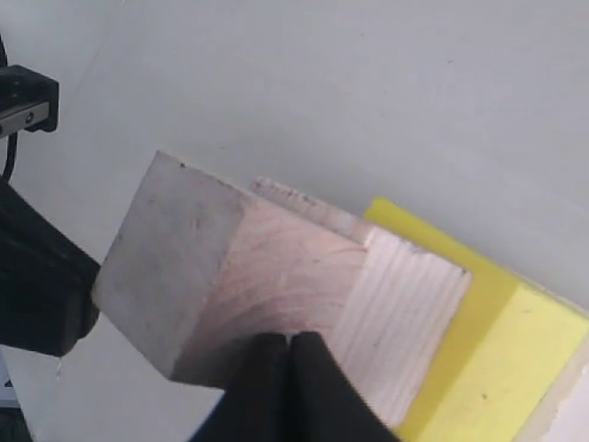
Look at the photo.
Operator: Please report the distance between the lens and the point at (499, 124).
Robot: 33.9 centimetres from the camera.
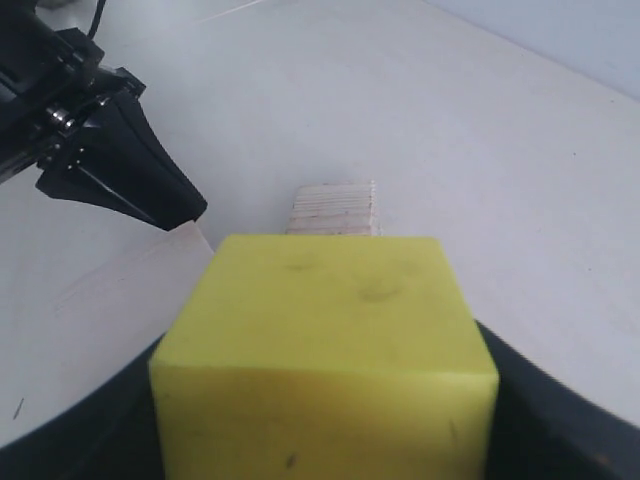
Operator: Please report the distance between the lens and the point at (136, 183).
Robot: 26.5 centimetres from the camera.
